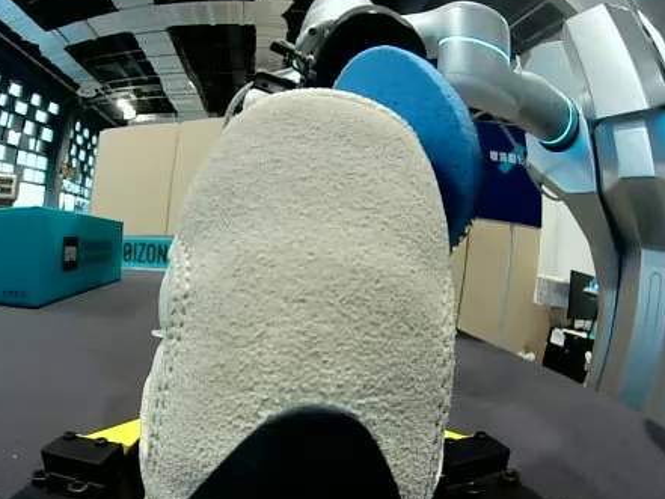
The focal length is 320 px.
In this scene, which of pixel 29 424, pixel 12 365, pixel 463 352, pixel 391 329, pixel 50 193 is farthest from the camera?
pixel 50 193

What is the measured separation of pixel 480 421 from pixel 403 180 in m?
0.19

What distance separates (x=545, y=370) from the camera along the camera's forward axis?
30.4cm

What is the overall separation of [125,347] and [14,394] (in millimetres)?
128

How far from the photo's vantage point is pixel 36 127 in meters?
4.08

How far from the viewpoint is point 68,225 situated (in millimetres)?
368

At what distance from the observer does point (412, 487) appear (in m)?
0.05

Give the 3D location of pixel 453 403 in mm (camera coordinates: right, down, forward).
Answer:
(96, 111, 210)

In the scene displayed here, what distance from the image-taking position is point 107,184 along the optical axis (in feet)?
7.08

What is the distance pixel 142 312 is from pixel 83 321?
0.307 ft

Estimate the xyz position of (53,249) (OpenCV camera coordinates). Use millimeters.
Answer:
(-390, -18, 326)

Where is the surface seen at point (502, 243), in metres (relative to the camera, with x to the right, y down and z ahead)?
(1.464, -0.101, 2.459)

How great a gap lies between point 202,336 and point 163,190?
8.473 ft

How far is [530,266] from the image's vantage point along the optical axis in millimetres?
2512

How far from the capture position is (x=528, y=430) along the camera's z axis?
0.539 ft

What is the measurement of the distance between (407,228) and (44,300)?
47.4cm

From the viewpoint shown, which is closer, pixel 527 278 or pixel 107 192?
pixel 107 192

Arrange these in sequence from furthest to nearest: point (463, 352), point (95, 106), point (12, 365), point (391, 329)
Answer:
point (95, 106)
point (463, 352)
point (12, 365)
point (391, 329)

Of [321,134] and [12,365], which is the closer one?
[321,134]

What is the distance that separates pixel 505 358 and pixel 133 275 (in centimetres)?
84.7

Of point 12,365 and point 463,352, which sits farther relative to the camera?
point 463,352

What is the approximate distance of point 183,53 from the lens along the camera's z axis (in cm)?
444.1

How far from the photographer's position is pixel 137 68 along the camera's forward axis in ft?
15.18
